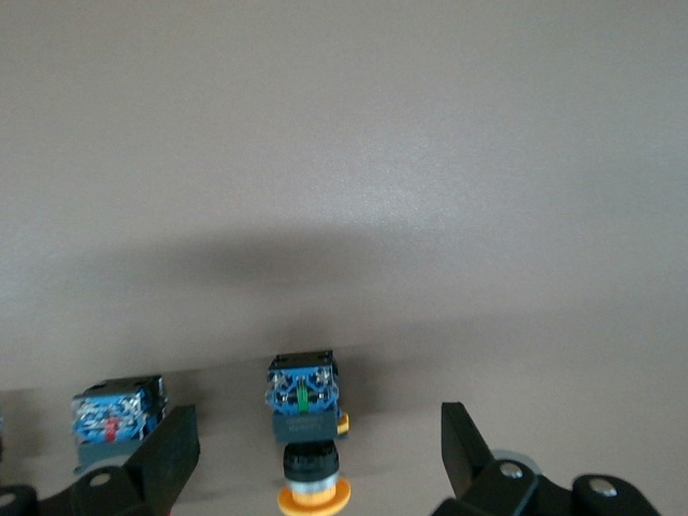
The distance from the camera to the spot at pixel [660, 48] is 22.8cm.
Looking through the camera, the spot at pixel [581, 132] is about 23.1cm away.
The spot at pixel [118, 309] has a depth from the camera of 23.2cm.
Relative to the camera, the spot at pixel [367, 412] sits at a depth of 24.0cm.
Measured point to point, the spot at pixel [257, 171] and the spot at pixel [573, 226] are 18.0cm apart.
The distance between the lens and the spot at pixel [257, 171] is 22.8cm.
